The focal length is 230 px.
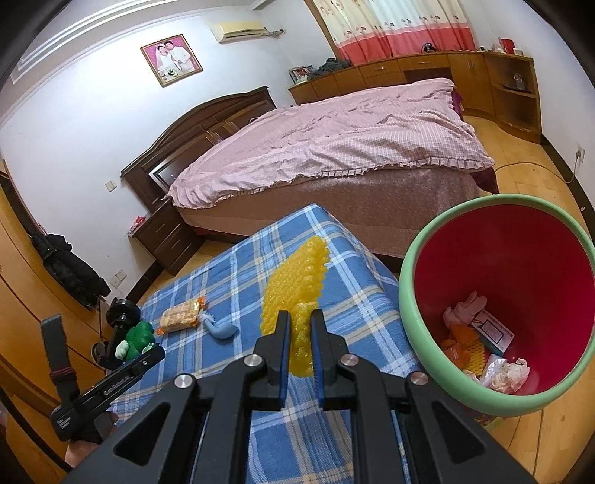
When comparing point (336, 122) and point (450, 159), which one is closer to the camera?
point (450, 159)

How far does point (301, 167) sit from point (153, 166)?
5.542 feet

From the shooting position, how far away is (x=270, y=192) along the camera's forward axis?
0.896 m

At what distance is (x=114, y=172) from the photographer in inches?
55.93

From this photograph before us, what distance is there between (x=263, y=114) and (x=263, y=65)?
3.089 ft

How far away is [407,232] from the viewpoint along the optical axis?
2.146ft

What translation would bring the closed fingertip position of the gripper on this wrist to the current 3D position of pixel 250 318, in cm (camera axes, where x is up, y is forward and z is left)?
(-3.9, 14.9, 6.2)

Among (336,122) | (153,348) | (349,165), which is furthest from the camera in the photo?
(336,122)

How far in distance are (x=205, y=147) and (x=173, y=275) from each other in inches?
50.28

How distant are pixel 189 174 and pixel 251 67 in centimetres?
196.2

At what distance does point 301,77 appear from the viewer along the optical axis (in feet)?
8.611

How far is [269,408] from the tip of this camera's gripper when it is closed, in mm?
68

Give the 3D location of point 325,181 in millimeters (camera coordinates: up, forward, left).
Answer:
(257, 722, -91)

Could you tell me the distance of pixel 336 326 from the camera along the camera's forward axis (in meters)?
0.219

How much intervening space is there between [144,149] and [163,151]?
19.4cm

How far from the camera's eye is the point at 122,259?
161.7cm

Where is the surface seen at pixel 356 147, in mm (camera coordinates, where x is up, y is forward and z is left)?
(356, 657, -187)

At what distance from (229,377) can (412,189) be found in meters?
0.640

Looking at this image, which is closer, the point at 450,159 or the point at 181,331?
the point at 181,331

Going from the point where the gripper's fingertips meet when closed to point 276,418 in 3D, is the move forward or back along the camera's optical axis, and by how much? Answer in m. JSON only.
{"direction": "forward", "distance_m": 0.043}

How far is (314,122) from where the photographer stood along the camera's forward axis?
1.280 metres

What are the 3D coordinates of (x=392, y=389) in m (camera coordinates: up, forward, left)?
(-0.043, 0.062, -0.031)

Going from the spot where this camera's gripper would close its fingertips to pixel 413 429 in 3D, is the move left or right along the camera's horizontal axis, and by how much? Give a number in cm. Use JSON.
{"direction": "right", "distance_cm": 3.2}

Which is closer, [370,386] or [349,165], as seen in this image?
[370,386]

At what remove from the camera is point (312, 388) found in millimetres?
183

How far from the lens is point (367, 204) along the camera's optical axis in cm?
67.6

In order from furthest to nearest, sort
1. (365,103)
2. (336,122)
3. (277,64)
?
(277,64) > (365,103) > (336,122)
